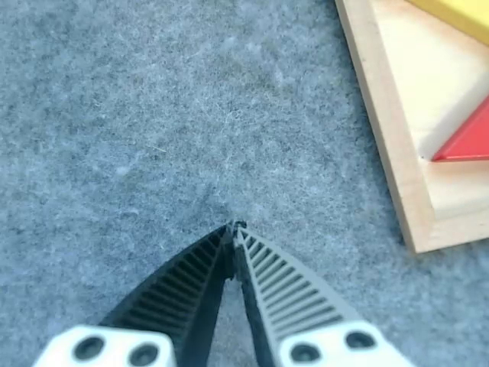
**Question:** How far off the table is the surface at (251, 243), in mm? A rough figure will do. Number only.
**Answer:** 17

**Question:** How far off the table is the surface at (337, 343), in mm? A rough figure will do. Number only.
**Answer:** 57

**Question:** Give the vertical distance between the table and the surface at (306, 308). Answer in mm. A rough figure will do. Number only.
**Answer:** 45

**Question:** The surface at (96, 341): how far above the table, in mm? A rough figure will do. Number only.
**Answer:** 57

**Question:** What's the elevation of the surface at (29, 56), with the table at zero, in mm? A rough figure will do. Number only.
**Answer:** 0

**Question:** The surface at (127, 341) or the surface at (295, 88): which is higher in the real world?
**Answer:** surface at (127, 341)

